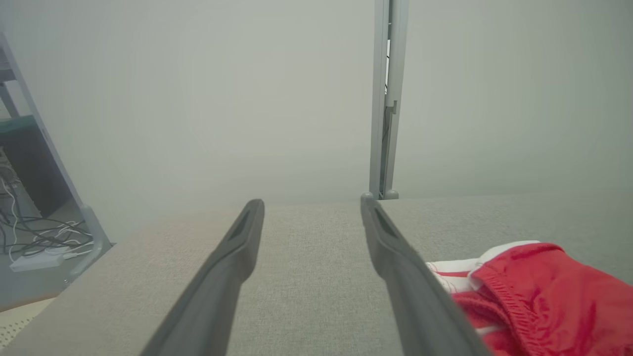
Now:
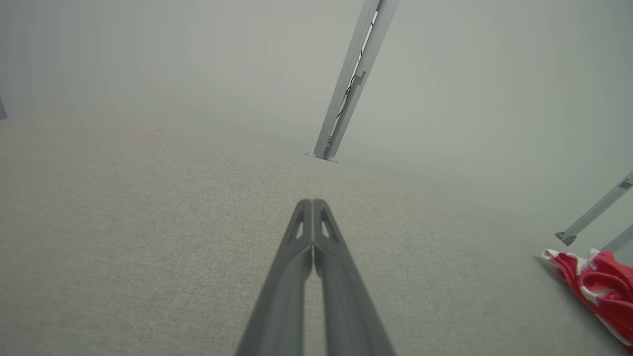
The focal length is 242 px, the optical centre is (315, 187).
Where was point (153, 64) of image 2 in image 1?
[210, 161]
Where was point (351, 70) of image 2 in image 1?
[381, 104]
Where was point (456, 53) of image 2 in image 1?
[484, 47]
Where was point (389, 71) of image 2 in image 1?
[420, 91]
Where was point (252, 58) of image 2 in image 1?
[289, 127]
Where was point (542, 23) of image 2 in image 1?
out of view
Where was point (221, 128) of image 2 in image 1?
[278, 196]
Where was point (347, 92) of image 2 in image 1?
[384, 124]
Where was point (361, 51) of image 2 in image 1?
[385, 84]
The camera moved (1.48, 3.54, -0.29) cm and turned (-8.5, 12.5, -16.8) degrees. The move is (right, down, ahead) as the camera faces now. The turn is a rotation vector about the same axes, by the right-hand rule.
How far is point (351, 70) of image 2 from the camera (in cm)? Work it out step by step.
Match in image 1: (381, 104)
Lens distortion: small
With the camera's turn undone = (381, 104) rotated by (8.5, -12.5, 16.8) degrees = (356, 83)
Disparity in y = 83 − 70 = 13 px
Pixels from centre = 83 − 187 = -104 px
Depth = (focal length × move down − pixels from centre × move ahead) ÷ disparity = (242 × 3.54 − (-104) × (-0.29)) ÷ 13 = (856.68 − 30.16) ÷ 13 = 826.52 ÷ 13 = 63.6 cm
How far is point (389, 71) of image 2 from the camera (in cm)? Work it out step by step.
Match in image 1: (420, 91)
Lens distortion: small
With the camera's turn undone = (420, 91) rotated by (8.5, -12.5, 16.8) degrees = (394, 84)
Disparity in y = 84 − 71 = 13 px
Pixels from centre = 84 − 187 = -103 px
Depth = (focal length × move down − pixels from centre × move ahead) ÷ disparity = (242 × 3.54 − (-103) × (-0.29)) ÷ 13 = (856.68 − 29.87) ÷ 13 = 826.81 ÷ 13 = 63.6 cm
